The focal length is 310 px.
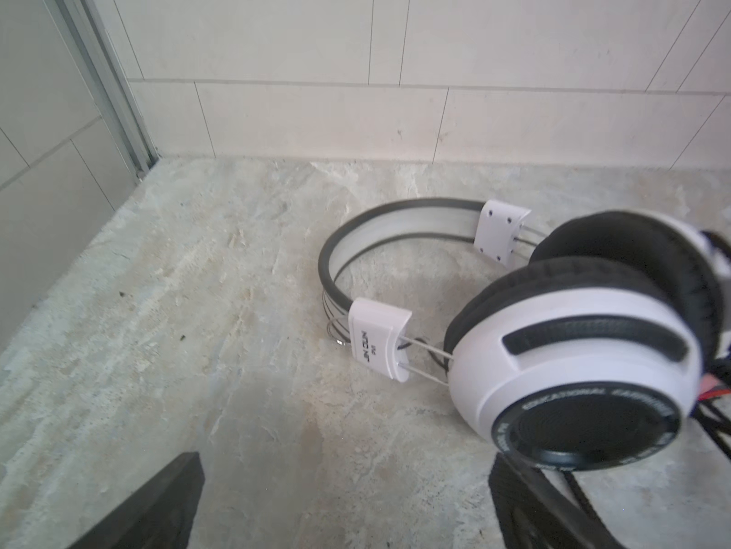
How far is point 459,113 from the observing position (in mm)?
412

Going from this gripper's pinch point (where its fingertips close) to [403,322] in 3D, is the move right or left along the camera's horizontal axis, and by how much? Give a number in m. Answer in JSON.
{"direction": "right", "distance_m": 0.026}

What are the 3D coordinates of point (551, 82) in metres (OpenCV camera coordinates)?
(0.219, -0.212, 0.395)

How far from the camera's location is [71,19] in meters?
0.307

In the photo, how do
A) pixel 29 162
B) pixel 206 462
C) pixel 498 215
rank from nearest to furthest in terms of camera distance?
pixel 206 462 < pixel 498 215 < pixel 29 162

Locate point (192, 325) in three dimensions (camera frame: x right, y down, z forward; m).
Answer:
(-0.132, 0.036, 0.221)

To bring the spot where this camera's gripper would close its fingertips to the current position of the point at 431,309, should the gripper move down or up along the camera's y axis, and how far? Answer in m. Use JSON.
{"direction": "up", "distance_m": 0.029}

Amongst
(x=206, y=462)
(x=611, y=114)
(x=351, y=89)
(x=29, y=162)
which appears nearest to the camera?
(x=206, y=462)

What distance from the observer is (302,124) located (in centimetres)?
41.0

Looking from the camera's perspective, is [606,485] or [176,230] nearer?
[606,485]

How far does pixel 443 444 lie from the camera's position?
180 mm

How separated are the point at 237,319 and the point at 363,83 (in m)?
0.307

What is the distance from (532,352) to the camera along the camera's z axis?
0.407 ft

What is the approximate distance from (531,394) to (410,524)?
9.1cm

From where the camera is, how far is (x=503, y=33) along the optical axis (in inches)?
14.23

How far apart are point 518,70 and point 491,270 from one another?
0.248 metres

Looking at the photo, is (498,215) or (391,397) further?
(498,215)

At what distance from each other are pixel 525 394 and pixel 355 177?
30.5 cm

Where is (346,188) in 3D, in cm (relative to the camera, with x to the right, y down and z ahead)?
(-2.4, -9.1, 35.8)

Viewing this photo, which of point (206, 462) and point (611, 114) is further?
point (611, 114)

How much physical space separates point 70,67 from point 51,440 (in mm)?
366

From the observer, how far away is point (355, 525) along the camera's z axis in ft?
0.490

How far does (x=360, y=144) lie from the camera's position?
0.429 meters

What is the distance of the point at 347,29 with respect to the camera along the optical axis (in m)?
0.350

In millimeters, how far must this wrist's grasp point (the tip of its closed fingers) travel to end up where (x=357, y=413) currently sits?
100

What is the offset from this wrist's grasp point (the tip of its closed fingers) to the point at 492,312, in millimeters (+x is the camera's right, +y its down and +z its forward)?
(62, -40, 47)

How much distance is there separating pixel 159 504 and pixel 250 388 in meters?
0.128
